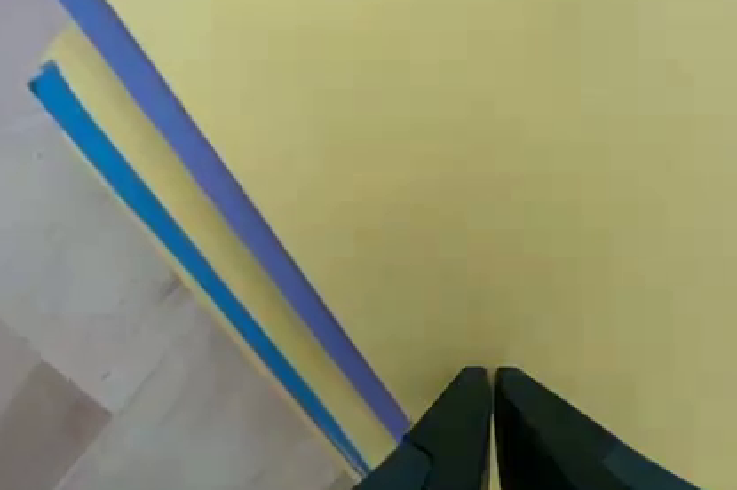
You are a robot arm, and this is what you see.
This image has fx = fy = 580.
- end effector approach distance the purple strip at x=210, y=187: 2.2cm
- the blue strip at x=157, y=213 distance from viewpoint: 11.9cm
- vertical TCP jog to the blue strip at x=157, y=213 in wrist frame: 3.1cm up
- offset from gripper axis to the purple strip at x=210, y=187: 5.8cm left, then 3.6cm up
